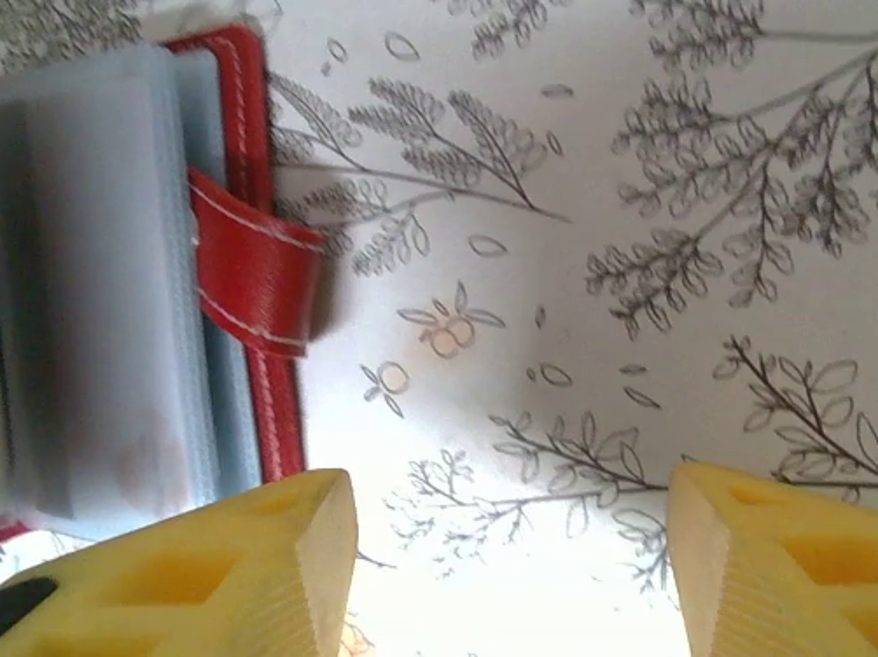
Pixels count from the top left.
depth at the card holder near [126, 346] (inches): 4.6
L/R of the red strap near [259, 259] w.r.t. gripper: left
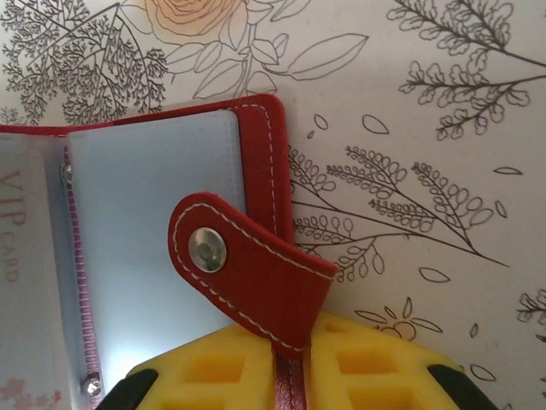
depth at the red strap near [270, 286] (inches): 2.8
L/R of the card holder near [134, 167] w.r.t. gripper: left
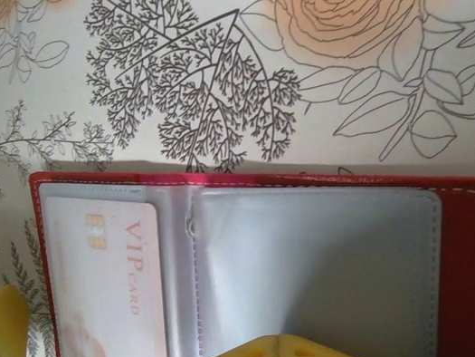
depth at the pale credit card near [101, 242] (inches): 4.6
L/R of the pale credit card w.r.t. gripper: left
